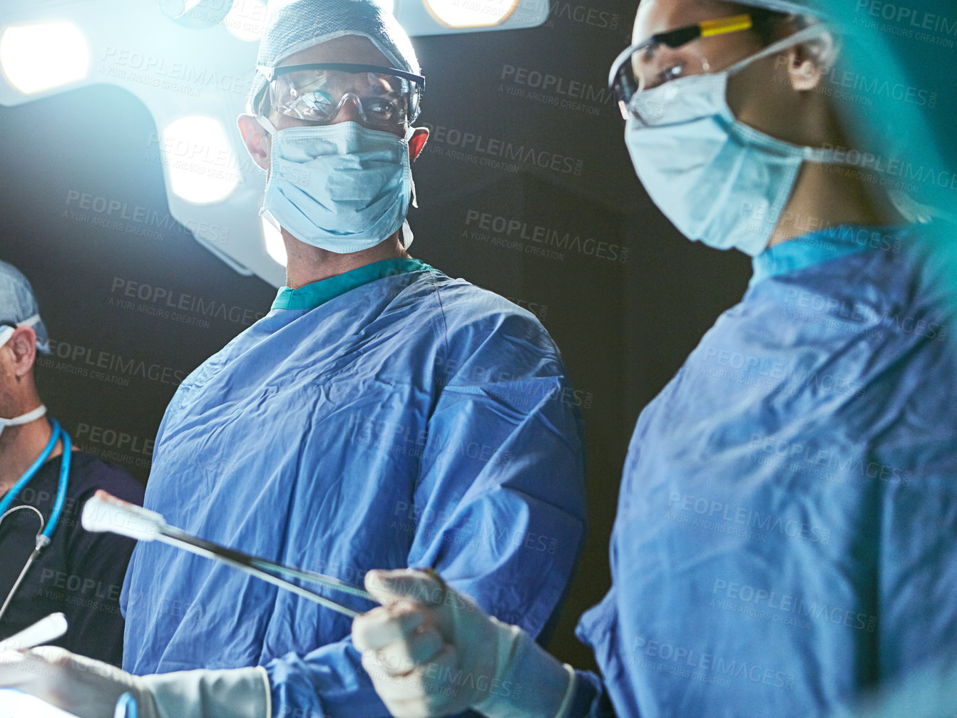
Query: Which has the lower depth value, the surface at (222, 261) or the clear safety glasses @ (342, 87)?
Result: The clear safety glasses @ (342, 87)
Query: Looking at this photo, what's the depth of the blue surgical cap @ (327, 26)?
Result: 1.38 m
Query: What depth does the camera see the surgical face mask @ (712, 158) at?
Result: 1.11 m
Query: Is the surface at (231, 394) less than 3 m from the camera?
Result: Yes
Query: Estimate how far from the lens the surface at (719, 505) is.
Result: 1.09 m
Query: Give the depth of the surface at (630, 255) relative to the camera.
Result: 1.30 m
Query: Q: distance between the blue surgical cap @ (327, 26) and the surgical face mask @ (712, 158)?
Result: 0.46 m
